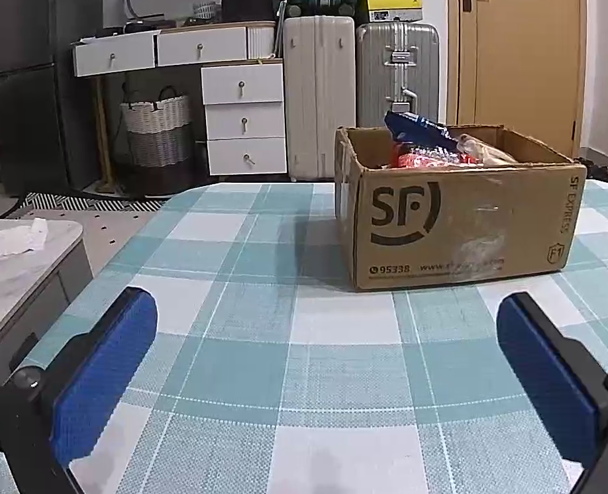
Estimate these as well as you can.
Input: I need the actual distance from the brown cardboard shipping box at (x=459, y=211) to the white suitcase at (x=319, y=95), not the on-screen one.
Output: 1685mm or so.
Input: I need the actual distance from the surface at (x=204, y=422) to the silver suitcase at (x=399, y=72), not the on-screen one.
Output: 1924mm or so.
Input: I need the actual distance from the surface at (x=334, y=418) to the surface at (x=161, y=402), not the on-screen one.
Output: 121mm or so.
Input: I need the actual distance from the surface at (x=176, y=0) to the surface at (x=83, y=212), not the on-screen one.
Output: 1313mm or so.
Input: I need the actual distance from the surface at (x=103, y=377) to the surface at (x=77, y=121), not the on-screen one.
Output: 2343mm or so.
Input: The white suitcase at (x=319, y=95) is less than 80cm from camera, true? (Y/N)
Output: N
